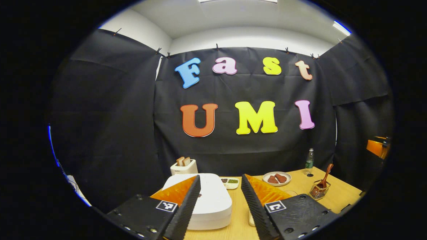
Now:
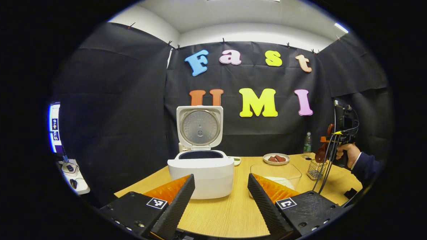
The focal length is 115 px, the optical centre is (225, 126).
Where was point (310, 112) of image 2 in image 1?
[312, 125]
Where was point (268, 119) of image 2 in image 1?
[268, 135]
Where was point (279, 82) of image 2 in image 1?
[278, 93]
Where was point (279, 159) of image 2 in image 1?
[280, 178]
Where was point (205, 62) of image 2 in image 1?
[197, 72]
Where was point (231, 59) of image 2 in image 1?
[226, 68]
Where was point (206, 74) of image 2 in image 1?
[198, 86]
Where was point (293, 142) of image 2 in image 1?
[294, 158]
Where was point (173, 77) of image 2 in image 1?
[162, 90]
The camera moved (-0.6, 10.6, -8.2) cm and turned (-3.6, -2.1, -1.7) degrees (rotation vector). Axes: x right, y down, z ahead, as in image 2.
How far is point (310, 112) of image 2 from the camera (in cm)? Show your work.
Same point in image 1: (312, 125)
Lens distortion: too large to triangulate
Depth by eye ~ 82.4 cm
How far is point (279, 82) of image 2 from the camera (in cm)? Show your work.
Same point in image 1: (278, 93)
Lens distortion: too large to triangulate
Depth by eye ~ 89.6 cm
